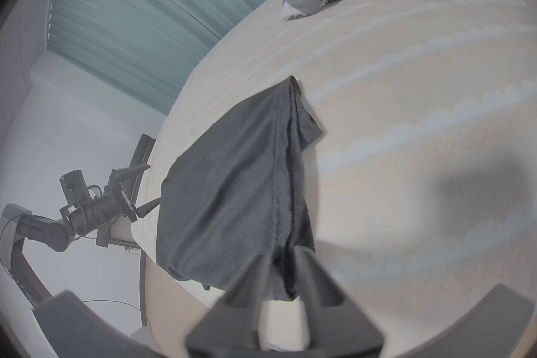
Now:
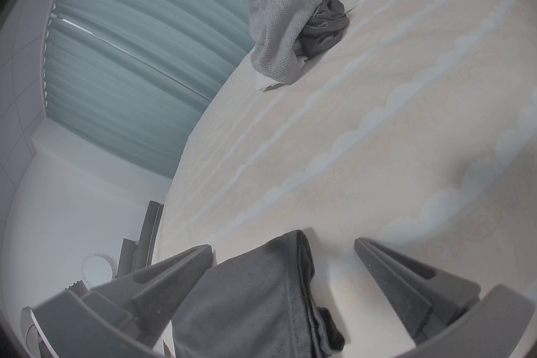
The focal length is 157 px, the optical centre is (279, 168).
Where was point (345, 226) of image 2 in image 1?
[333, 70]
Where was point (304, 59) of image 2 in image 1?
[325, 1]
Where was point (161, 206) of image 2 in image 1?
[153, 139]
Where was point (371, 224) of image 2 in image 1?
[348, 67]
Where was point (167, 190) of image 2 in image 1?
[161, 126]
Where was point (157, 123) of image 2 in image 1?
[163, 55]
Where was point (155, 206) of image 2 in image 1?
[147, 138]
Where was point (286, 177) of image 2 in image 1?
[296, 59]
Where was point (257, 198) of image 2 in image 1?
[271, 75]
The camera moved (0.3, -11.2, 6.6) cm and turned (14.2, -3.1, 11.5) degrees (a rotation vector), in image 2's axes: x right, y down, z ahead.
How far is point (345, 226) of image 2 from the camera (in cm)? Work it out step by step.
Same point in image 1: (333, 70)
Lens distortion: too large to triangulate
Depth by eye ≈ 9.4 cm
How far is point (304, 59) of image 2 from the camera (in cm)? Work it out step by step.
Same point in image 1: (325, 1)
Lens distortion: too large to triangulate
Depth by eye ≈ 21.4 cm
